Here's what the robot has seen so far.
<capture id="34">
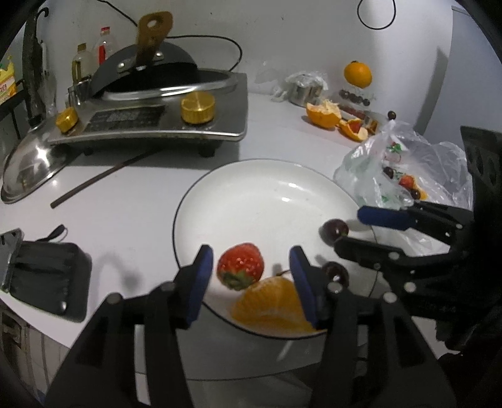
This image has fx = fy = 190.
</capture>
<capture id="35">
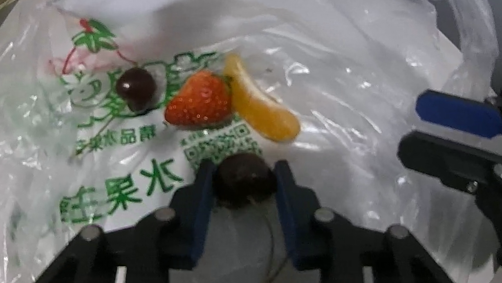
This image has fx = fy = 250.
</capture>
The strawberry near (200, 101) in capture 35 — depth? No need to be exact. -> 13 centimeters
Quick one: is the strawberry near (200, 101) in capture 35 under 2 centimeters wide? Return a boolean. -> false
